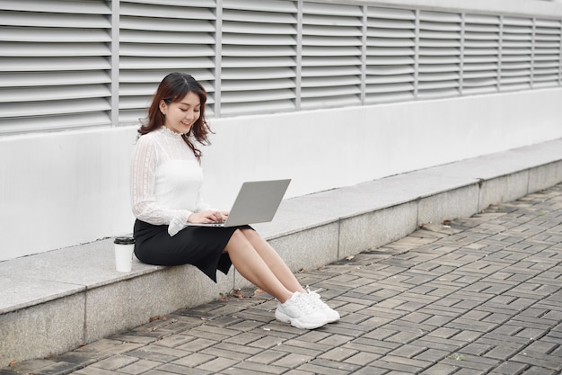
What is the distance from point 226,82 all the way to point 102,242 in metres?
2.35

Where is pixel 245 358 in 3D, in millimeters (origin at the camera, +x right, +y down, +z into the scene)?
(-184, 884, 6859)

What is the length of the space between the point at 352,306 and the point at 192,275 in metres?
1.04

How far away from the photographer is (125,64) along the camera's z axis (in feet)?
29.7

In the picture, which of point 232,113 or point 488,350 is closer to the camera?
point 488,350

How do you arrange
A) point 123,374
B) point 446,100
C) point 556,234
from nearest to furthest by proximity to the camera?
point 123,374, point 556,234, point 446,100

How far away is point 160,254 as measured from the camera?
7.63 metres

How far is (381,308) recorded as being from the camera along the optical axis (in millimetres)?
8302

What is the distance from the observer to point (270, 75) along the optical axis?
36.5ft

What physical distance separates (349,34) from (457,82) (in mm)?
3027

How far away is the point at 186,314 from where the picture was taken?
7.96 meters

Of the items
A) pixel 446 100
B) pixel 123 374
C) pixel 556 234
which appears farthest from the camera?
pixel 446 100

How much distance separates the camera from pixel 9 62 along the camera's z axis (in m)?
7.94

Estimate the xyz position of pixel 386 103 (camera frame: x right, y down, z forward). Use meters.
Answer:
(1.06, -0.84, 13.30)

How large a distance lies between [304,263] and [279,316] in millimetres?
1789

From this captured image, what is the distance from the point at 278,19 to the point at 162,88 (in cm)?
357

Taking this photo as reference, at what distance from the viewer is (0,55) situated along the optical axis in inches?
308

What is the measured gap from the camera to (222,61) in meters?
10.3

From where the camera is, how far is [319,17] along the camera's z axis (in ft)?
39.1

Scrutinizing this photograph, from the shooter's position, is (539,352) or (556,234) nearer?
(539,352)

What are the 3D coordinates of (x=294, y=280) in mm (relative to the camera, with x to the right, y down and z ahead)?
(82, 546, 7812)

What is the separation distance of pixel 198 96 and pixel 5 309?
207 cm

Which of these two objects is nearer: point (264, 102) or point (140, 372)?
point (140, 372)
